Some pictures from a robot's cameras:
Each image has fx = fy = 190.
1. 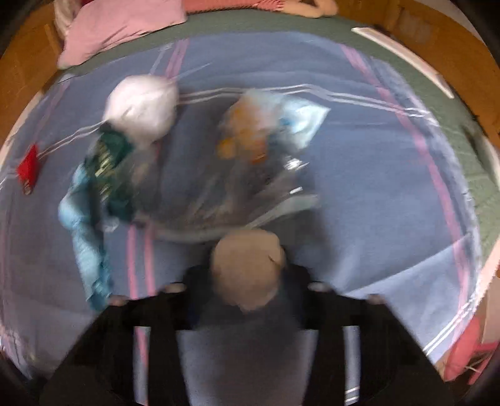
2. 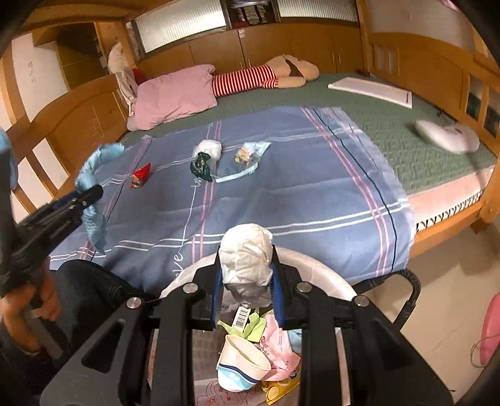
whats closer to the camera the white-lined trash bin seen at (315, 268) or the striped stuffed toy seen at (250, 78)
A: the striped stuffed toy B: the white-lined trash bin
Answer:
B
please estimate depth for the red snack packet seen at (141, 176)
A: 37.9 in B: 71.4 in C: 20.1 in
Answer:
C
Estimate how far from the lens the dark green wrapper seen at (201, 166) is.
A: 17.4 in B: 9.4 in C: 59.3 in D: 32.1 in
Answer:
A
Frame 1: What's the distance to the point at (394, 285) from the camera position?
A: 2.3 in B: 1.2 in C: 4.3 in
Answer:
C
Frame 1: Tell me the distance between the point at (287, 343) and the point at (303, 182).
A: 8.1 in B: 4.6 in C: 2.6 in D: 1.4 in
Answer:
B
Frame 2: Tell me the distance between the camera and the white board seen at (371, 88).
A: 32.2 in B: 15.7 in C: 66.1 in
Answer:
A
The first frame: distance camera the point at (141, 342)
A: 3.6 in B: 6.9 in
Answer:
A
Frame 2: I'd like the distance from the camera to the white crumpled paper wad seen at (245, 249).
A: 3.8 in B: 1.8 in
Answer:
A
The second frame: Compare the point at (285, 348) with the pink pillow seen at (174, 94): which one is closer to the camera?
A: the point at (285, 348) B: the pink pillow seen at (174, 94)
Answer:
A
